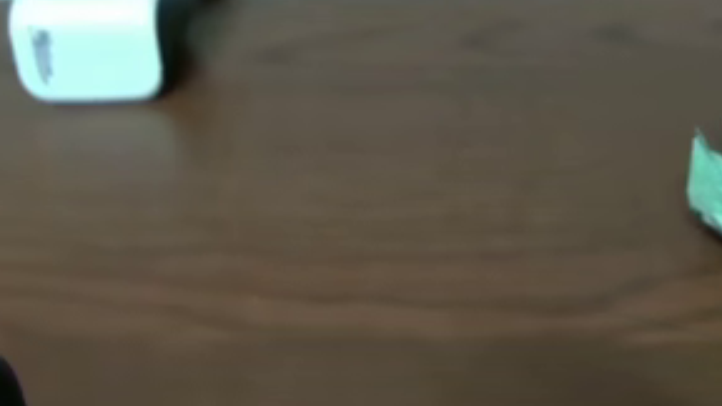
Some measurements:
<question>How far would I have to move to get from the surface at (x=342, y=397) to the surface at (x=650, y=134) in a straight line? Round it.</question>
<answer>About 23 centimetres apart.</answer>
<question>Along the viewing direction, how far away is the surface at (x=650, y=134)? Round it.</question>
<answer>About 43 centimetres from the camera.</answer>
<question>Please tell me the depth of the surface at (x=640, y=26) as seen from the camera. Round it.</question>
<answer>Close to 53 centimetres.</answer>
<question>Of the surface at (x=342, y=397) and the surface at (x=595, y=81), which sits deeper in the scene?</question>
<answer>I'd go with the surface at (x=595, y=81).</answer>
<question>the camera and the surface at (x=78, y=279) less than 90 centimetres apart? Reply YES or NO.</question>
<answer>YES.</answer>
